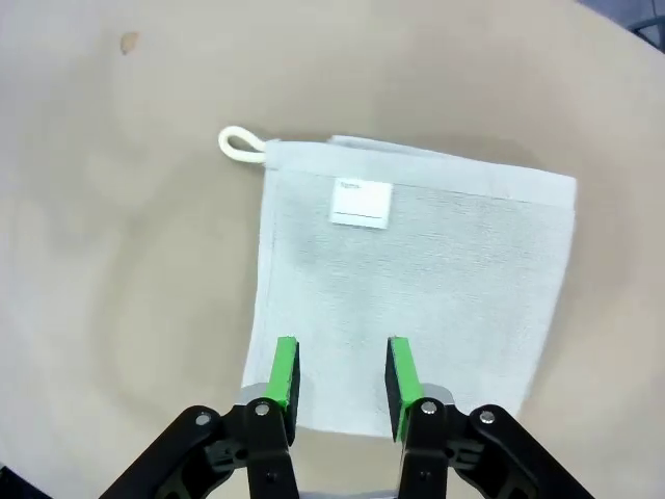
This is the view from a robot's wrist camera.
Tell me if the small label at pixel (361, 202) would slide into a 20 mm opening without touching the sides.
No.

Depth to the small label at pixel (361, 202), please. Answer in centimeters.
Roughly 21.0 cm from the viewpoint.

